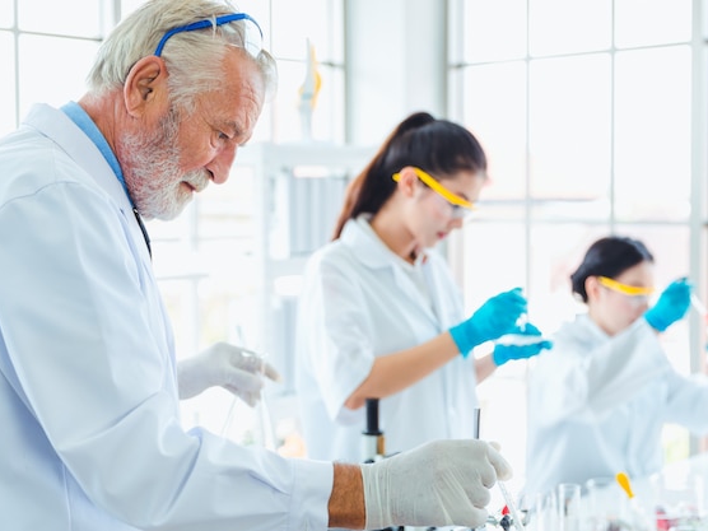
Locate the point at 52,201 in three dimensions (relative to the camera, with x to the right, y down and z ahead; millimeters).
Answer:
(-369, -78, 1116)

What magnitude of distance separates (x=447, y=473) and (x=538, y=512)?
1.81ft

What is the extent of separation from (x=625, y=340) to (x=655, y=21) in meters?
1.43

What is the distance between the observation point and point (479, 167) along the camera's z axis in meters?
2.27

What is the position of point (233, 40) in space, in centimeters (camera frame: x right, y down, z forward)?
(-17, -32, 130)

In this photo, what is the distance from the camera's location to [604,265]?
9.12 feet

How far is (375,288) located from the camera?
232cm

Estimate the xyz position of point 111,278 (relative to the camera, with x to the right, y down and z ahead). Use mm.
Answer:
(-301, 16, 1131)

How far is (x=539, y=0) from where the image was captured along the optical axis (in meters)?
3.61

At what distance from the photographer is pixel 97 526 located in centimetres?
122

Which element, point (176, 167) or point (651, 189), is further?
point (651, 189)

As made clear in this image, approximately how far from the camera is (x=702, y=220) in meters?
3.26

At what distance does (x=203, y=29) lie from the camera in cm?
128

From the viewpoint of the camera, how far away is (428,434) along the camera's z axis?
2.30 metres

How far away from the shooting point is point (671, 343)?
3345mm

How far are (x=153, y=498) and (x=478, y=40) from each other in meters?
3.08

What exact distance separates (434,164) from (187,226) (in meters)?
1.33

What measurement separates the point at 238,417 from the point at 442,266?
89cm

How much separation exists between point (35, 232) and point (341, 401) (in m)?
1.16

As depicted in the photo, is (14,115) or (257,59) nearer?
(257,59)

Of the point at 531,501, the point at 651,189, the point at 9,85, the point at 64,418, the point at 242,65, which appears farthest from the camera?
the point at 651,189

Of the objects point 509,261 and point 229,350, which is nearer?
point 229,350

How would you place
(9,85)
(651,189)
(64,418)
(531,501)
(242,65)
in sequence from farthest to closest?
(651,189) > (9,85) > (531,501) > (242,65) > (64,418)
